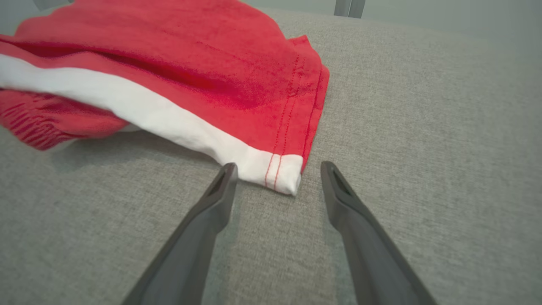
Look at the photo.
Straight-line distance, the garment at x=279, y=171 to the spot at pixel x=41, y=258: 13.1 cm.
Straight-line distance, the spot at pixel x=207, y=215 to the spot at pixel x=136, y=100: 7.8 cm.
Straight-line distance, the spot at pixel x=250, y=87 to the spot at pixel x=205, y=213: 8.7 cm.
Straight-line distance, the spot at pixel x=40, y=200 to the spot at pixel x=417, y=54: 31.2 cm.
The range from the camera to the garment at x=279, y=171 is 11.1 cm.
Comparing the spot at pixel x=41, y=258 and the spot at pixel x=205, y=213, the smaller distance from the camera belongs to the spot at pixel x=205, y=213.
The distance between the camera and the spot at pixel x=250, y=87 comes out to 13.5 cm.
